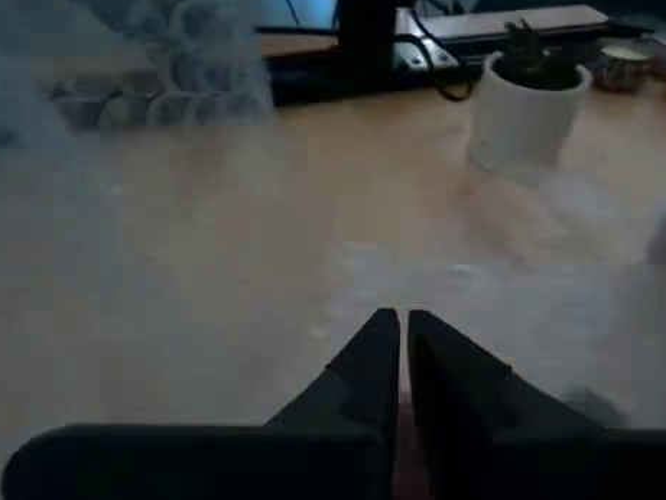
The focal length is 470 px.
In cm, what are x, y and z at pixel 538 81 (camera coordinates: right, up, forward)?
(15.3, 12.6, 34.1)

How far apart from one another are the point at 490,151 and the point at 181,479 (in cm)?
37.6

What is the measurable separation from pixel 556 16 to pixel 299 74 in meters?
0.339

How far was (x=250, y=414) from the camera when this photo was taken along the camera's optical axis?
24.0 centimetres

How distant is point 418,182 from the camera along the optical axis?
377 millimetres

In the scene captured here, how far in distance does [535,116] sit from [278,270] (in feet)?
0.710

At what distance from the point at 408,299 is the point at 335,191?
111 millimetres

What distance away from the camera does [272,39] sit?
0.483 meters

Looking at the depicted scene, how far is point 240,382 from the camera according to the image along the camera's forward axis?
0.255 metres

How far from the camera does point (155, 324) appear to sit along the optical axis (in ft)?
0.921

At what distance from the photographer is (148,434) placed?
34mm

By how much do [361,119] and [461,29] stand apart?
186mm

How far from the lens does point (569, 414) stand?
0.196 feet

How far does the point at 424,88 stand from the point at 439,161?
0.131 meters

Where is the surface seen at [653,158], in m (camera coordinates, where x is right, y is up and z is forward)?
(0.286, 0.082, 0.401)

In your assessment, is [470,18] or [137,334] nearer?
[137,334]

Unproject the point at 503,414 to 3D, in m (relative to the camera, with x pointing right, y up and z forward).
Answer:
(0.022, -0.021, 0.059)

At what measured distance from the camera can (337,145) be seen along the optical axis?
414 mm

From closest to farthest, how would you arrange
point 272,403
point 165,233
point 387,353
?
point 387,353, point 272,403, point 165,233

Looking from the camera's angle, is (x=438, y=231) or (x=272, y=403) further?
(x=438, y=231)

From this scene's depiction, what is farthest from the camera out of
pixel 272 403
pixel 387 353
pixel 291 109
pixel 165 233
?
pixel 291 109

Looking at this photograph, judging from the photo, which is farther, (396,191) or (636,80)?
(636,80)

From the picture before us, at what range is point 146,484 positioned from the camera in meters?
0.034
